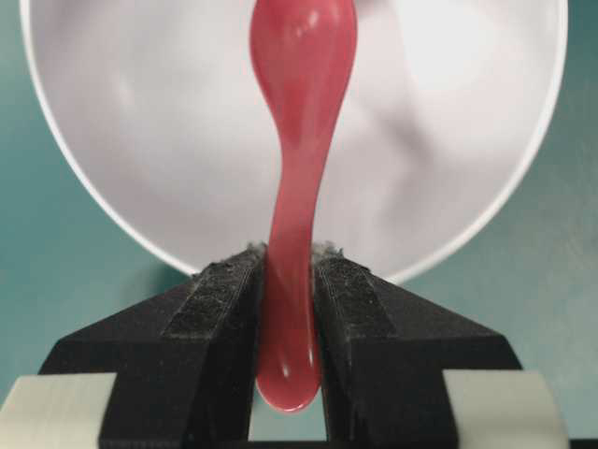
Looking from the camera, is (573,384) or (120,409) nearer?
(120,409)

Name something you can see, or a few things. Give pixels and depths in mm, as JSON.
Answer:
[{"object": "bowl", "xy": [141, 140], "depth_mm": 206}]

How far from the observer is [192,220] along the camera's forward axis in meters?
0.209

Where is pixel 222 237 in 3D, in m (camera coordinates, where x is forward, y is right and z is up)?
(0.210, -0.025, -0.001)

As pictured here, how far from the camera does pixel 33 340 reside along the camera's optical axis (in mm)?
317

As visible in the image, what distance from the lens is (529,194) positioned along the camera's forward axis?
238mm

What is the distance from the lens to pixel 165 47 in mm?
212

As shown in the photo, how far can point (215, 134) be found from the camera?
8.80 inches

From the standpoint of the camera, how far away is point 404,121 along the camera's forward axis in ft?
0.705

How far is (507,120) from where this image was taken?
0.178 metres

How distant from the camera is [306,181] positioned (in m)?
0.163

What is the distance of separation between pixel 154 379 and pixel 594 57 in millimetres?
200

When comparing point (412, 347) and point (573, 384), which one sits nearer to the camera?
point (412, 347)

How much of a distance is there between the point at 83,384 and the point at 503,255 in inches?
8.14

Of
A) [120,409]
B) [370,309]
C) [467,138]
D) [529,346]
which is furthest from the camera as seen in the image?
[529,346]

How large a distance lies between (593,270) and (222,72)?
0.166m

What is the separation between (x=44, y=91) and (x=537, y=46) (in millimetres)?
141

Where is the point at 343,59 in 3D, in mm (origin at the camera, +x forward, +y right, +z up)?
(167, 13, 48)
